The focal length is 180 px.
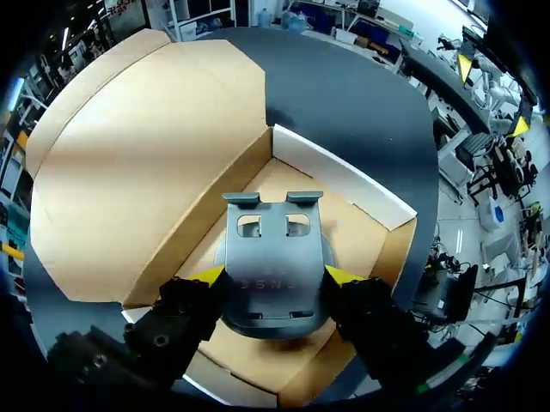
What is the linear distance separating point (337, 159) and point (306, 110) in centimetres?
11.2

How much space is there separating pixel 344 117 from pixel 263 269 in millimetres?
206

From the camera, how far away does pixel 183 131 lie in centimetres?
10.3

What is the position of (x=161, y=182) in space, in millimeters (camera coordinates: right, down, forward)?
(-72, -12, 98)

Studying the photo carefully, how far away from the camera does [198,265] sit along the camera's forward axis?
12.7 centimetres

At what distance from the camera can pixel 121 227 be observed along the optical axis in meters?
0.083

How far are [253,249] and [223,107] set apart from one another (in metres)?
0.101

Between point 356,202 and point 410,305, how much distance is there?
12.4 centimetres

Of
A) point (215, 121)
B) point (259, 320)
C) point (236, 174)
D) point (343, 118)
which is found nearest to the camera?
point (259, 320)

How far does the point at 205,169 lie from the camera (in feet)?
0.373

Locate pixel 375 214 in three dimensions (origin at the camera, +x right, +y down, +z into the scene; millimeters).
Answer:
(86, 11, 142)

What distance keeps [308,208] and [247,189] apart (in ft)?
0.222

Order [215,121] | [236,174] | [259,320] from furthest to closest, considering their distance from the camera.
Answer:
1. [236,174]
2. [215,121]
3. [259,320]

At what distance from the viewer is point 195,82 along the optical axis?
0.338 ft

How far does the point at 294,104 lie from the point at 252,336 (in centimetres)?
23.8

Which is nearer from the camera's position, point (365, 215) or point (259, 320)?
point (259, 320)

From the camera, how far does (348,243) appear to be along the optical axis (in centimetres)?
14.0

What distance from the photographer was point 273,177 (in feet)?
0.528

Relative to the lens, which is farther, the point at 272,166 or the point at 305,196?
the point at 272,166

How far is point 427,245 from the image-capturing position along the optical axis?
0.476 ft

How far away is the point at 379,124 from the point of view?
0.207m

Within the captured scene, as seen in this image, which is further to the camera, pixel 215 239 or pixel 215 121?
pixel 215 239

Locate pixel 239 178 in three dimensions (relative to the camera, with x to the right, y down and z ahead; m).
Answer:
(-0.029, -0.019, 0.141)
